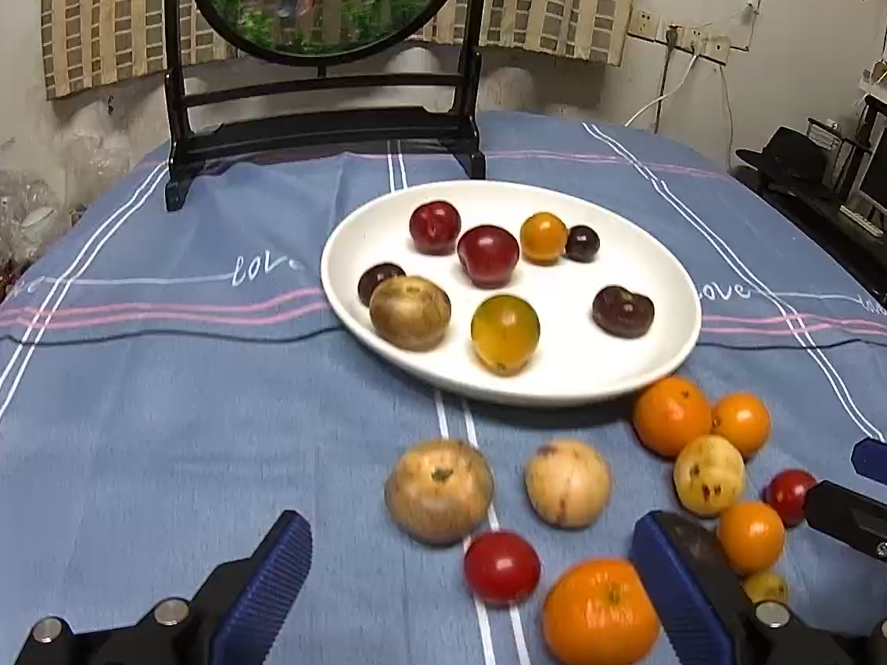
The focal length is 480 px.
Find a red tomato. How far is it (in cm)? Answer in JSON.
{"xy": [502, 567], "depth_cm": 16.9}
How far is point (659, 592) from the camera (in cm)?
9.6
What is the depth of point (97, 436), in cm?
20.7
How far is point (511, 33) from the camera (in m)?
0.892
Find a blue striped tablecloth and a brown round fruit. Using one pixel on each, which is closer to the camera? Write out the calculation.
Blue striped tablecloth: pixel (119, 438), depth: about 20.9 cm
Brown round fruit: pixel (439, 490), depth: about 18.7 cm
Comparison: 18.7 < 20.9
Closer: brown round fruit
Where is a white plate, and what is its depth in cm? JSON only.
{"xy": [666, 360], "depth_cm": 25.8}
